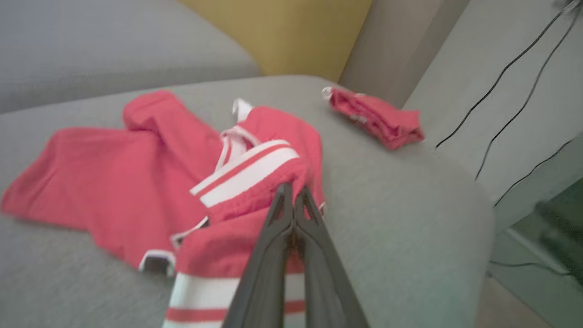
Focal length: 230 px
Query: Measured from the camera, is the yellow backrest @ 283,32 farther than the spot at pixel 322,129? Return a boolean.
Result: True
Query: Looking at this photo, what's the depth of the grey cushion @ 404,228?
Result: Approximately 254 mm
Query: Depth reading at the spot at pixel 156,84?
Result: Approximately 441 mm
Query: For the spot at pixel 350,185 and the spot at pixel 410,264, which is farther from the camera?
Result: The spot at pixel 350,185
